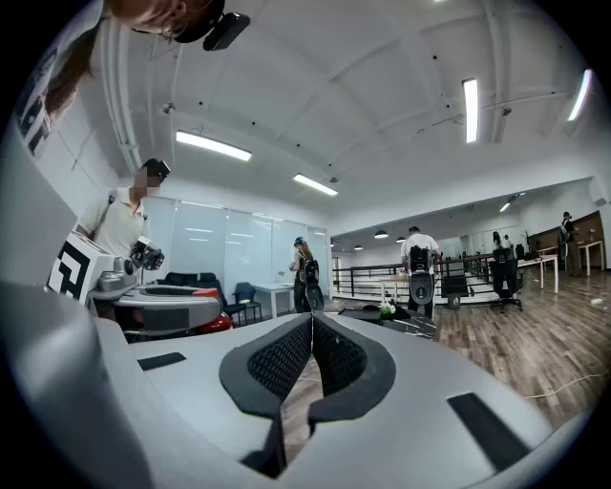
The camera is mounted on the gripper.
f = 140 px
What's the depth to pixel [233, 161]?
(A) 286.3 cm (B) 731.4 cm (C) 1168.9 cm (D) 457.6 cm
A
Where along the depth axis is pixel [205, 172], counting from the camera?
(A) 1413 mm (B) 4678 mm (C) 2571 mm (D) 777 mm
C
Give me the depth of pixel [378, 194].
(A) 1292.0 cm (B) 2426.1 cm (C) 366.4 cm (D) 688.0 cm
C
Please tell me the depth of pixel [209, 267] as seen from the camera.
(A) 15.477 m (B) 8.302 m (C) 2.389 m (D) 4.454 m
C
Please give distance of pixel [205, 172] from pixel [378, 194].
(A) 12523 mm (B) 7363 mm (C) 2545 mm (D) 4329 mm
D
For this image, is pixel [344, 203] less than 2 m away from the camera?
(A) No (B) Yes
A
